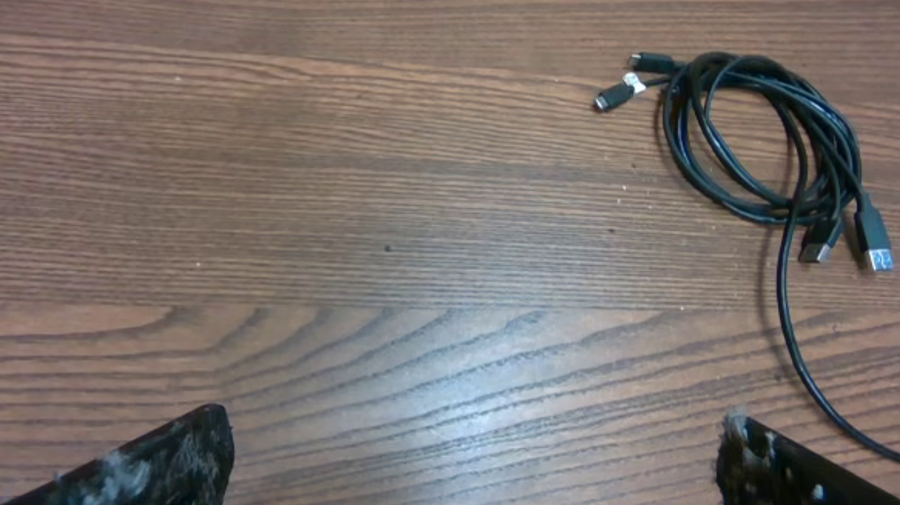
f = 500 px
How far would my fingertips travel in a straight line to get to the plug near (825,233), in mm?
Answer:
Approximately 299 millimetres.
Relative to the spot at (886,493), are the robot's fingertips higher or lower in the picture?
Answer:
Higher.
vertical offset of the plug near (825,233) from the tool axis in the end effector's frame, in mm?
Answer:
Down by 46 millimetres.
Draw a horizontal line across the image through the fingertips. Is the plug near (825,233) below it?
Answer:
No.
